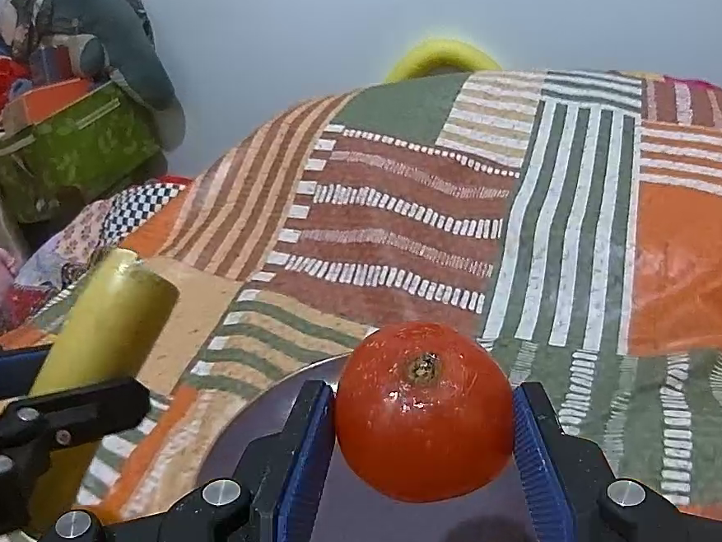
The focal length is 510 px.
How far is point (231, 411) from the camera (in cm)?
30.6
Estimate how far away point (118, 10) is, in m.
1.162
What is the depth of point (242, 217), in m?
0.468
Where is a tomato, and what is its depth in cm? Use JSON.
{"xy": [426, 424], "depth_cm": 10.3}
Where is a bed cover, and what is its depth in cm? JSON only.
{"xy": [627, 235], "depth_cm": 36.3}
